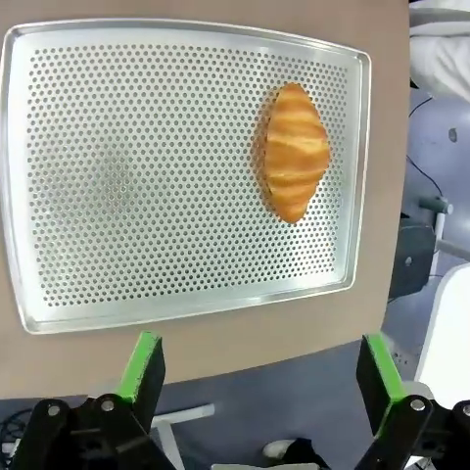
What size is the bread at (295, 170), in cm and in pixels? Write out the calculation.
Physical span ≈ 14.1 cm
Edge pixels: (290, 222), (303, 90)
Apparent span = √((303 - 290)² + (222 - 90)²) = 133 px
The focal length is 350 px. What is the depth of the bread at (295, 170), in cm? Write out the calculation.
Depth = focal length · physical span / apparent span = 350 · 14.1 / 133 = 37.1 cm
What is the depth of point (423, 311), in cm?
195.2
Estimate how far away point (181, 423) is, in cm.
152.6
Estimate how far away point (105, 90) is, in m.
0.290
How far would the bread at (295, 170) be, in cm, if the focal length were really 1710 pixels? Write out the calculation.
Depth = focal length · physical span / apparent span = 1710 · 14.1 / 133 = 181.3 cm
